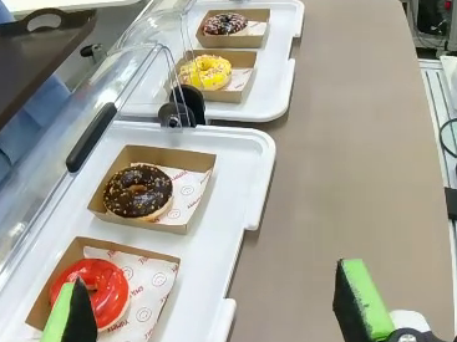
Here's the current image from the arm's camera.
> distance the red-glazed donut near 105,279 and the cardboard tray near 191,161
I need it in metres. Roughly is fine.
0.22
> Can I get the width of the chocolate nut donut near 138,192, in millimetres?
89
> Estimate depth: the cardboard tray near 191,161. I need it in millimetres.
633
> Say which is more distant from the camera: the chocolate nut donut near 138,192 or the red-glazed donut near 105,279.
chocolate nut donut
